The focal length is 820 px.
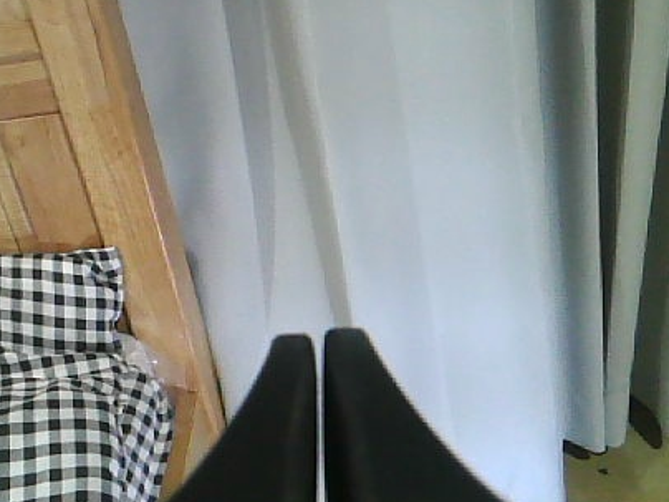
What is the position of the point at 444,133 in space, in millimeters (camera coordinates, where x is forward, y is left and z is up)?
(833, -113, 120)

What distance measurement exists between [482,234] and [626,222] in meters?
0.244

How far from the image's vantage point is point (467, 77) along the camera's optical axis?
800 millimetres

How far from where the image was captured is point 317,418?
0.090m

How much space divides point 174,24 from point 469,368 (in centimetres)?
53.4

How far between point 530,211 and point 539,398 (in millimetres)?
278

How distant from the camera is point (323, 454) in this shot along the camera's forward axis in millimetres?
88

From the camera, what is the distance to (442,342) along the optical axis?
992 millimetres

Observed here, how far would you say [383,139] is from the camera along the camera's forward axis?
32.83 inches

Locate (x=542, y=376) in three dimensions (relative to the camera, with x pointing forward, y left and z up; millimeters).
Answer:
(1028, -253, -152)

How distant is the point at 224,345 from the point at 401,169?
1.095 feet

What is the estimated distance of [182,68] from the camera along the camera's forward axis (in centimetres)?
85.7

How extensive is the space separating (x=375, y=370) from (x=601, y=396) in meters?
1.190

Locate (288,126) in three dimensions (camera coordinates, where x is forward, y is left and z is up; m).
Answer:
(0.861, 0.048, 0.132)

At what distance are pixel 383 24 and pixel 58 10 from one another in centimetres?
31.5

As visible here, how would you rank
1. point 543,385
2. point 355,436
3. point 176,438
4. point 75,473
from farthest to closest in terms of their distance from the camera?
point 543,385, point 176,438, point 75,473, point 355,436

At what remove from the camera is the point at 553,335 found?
39.51 inches

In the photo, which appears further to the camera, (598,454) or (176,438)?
(598,454)

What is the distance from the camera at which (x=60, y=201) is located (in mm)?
798

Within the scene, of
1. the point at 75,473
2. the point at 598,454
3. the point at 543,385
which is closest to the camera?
the point at 75,473

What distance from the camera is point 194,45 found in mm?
850

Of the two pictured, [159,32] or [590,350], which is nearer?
[159,32]

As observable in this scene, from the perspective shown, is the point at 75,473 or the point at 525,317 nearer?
the point at 75,473
